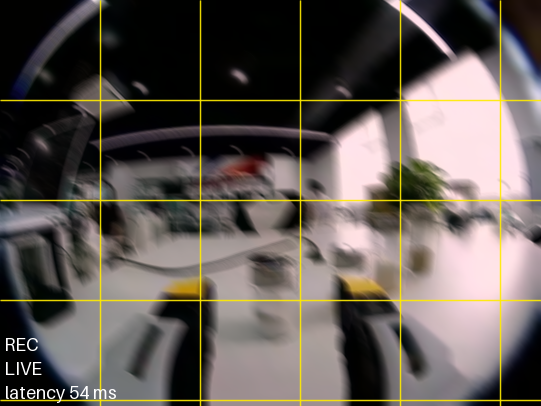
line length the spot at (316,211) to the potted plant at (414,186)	1.833 meters
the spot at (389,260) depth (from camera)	0.211 meters
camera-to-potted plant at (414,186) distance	0.660 meters
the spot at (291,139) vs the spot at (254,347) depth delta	4.689 meters
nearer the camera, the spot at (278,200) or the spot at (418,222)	the spot at (418,222)
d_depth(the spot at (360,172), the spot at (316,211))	0.865 meters
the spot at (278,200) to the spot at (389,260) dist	0.978 meters
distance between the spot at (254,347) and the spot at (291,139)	5.094 meters
